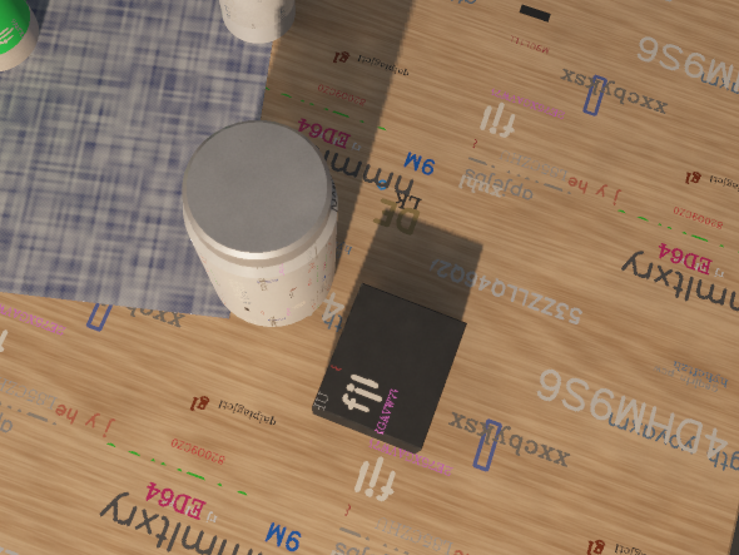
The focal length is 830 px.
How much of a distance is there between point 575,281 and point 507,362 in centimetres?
6.0

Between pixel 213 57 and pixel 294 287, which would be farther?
pixel 213 57

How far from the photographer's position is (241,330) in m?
0.436

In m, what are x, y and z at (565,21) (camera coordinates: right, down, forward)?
(0.116, -0.152, 0.497)

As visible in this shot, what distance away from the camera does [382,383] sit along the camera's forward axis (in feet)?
1.313

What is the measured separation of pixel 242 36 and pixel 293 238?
0.200 m

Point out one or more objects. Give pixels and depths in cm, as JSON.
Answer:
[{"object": "box", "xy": [388, 368], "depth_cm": 40.2}, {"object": "jar", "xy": [263, 221], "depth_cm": 32.7}]

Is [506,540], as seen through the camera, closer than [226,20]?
Yes

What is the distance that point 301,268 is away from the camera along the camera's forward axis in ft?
1.137

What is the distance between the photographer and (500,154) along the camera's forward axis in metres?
0.471

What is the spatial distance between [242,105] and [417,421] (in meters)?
0.204

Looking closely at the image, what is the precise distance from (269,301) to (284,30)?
0.603 ft

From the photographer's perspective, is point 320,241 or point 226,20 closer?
point 320,241

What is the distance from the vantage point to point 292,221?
32.8 centimetres

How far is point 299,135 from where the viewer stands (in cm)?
33.8

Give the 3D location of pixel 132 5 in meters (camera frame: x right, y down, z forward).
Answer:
(-0.137, -0.157, 0.484)

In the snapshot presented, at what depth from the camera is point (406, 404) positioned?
1.307 feet

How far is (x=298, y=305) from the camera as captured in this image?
40.0cm
